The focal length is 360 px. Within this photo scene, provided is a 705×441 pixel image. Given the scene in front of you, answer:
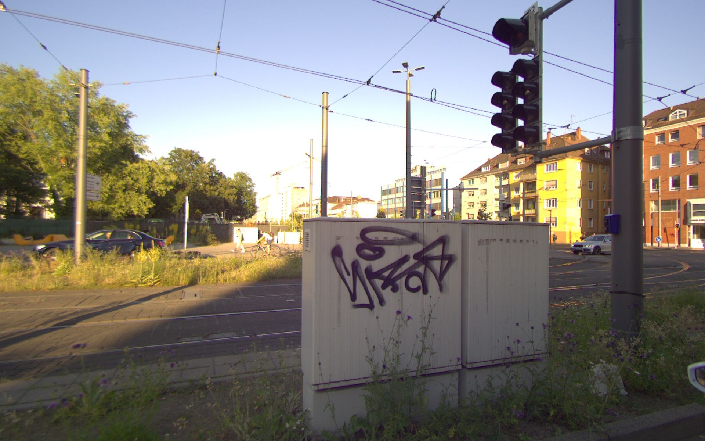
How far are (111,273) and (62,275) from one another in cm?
121

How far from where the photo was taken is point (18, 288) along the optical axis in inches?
325

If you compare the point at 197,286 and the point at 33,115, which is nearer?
the point at 197,286

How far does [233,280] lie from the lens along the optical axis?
9.99 meters

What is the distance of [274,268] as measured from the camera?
11.9 meters

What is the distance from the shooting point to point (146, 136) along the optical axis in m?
54.9

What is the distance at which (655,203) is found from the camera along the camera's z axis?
171ft

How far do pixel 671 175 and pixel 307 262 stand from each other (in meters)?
70.7

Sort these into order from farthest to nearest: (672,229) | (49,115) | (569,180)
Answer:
(569,180), (672,229), (49,115)

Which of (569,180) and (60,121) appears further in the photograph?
(569,180)

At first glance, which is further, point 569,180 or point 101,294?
point 569,180

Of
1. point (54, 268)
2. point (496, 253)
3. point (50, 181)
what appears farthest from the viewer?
point (50, 181)

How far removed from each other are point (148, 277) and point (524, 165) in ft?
257

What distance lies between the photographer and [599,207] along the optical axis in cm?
6909

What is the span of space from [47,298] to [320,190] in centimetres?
840

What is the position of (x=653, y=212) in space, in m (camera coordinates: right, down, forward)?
(44.07, -1.44, 53.34)

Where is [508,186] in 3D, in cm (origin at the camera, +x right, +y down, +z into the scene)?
(3350, -766, 7930)

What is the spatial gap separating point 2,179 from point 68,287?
49726 millimetres

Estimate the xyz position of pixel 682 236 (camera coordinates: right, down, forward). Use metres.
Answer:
(45.49, 1.83, 50.32)

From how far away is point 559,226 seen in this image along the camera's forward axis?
6531 cm

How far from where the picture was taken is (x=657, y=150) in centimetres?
5307

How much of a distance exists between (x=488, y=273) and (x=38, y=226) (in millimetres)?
49161

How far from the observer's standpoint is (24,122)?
155 ft
